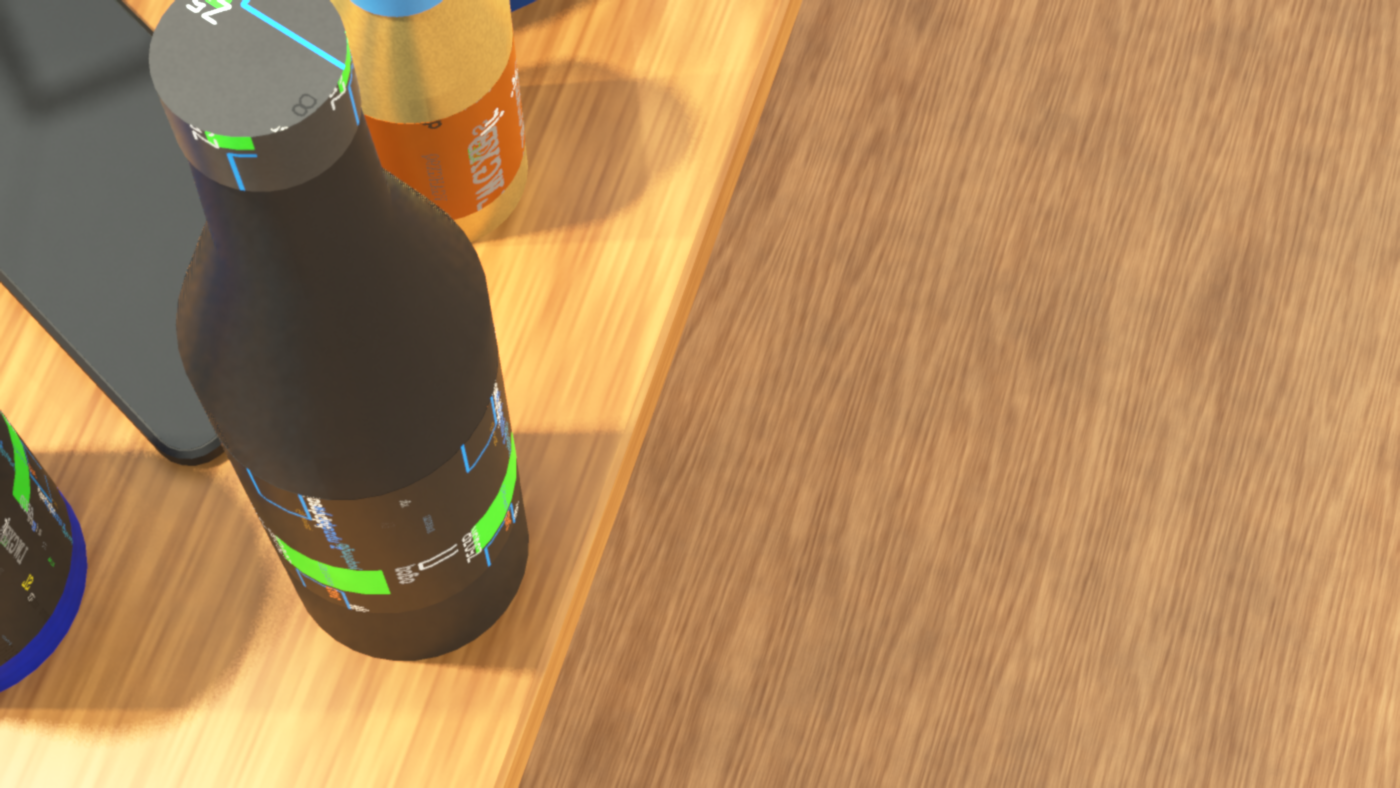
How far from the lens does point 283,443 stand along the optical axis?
0.40 m

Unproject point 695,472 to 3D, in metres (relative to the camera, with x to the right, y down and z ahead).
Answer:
(-0.003, 0.050, 1.367)

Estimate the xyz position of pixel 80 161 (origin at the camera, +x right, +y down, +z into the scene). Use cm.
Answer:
(-16.5, -6.2, 56.9)

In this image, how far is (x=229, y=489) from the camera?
0.54 metres

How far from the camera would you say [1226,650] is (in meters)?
1.33

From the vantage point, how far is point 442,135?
0.52m

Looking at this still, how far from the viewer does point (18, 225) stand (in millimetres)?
561

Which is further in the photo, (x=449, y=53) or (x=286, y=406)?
(x=449, y=53)

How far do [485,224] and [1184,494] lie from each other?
886 millimetres

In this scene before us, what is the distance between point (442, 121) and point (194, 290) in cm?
13.4

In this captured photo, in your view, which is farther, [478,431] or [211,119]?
[478,431]

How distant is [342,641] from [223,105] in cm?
22.8

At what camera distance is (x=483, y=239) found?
572 mm

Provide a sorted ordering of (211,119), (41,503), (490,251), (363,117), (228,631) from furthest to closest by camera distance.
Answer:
(490,251), (228,631), (41,503), (363,117), (211,119)

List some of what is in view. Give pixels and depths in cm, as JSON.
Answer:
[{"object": "bottle", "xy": [339, 337], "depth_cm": 37.8}]

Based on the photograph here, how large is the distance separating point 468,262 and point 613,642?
0.93 metres

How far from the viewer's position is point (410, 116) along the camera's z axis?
1.664 feet

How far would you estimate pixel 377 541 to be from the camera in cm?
44.5
